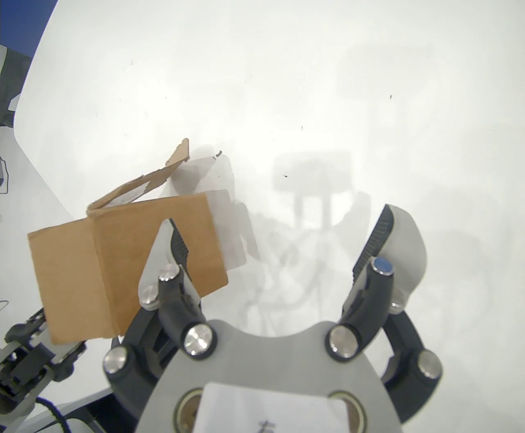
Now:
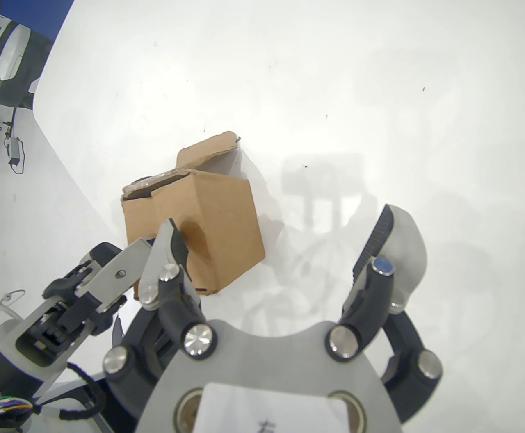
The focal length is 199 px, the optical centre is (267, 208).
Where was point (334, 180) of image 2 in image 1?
[322, 176]
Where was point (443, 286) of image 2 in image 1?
[434, 273]
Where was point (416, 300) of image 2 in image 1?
hidden
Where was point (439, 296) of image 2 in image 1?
[431, 284]
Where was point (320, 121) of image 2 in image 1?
[306, 118]
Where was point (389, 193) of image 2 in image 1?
[378, 185]
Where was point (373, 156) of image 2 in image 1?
[360, 150]
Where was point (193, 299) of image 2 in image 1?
on the gripper
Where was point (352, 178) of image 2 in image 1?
[341, 173]
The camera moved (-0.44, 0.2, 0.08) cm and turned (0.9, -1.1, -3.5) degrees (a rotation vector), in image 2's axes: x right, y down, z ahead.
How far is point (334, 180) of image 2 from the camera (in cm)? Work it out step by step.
In image 1: (322, 176)
Lens distortion: small
Corrected for the turn = (322, 176) rotated by (-0.9, 1.1, 3.5) degrees = (328, 183)
Disparity in x = 328 - 334 = -6 px, too small to triangulate
Estimated depth ≈ 17.3 cm
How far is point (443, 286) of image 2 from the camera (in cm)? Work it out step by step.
In image 1: (434, 273)
Lens distortion: small
Corrected for the turn = (434, 273) rotated by (-0.9, 1.1, 3.5) degrees = (437, 288)
Disparity in x = 437 - 443 = -6 px, too small to triangulate
Estimated depth ≈ 14.9 cm
